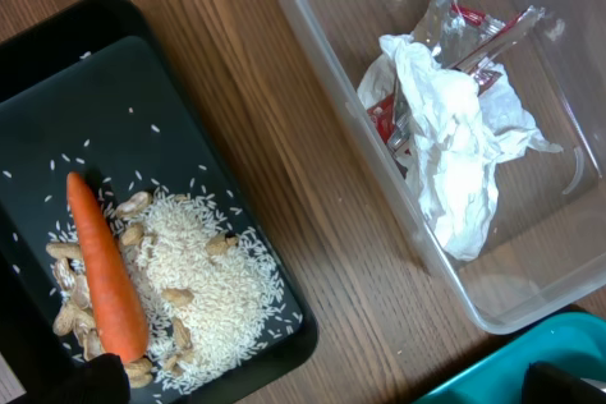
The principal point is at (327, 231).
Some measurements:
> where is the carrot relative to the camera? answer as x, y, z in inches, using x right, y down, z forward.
[-5.4, 2.5, 11.0]
